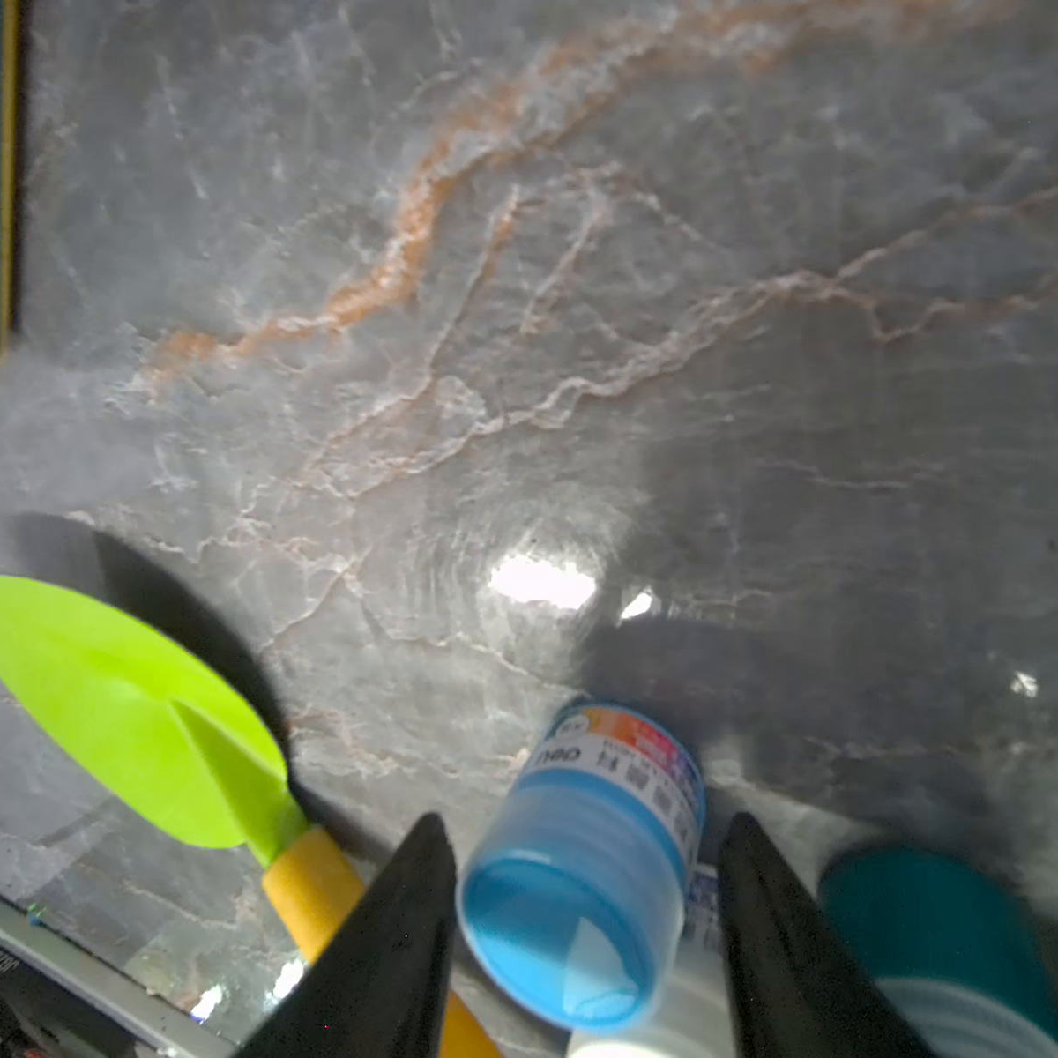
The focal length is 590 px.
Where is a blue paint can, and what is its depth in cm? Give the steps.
Position in the image: (582, 898)
Edges: (497, 814), (688, 918)
Apparent size = √((688 - 497)² + (918 - 814)²) = 217 px
Real size ≈ 3.3 cm
Distance from the camera = focal length × real size / apparent size = 590 × 3.3 / 217 = 9.0 cm
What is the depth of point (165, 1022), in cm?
24.5
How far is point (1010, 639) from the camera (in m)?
0.08
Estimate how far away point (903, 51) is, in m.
0.07
